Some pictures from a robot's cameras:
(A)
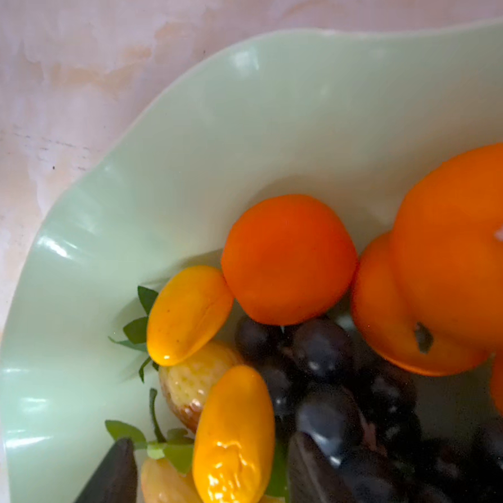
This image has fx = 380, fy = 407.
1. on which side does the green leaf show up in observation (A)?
Left.
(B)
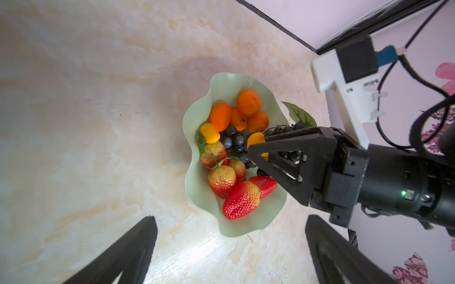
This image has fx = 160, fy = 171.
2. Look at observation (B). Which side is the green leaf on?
Right.
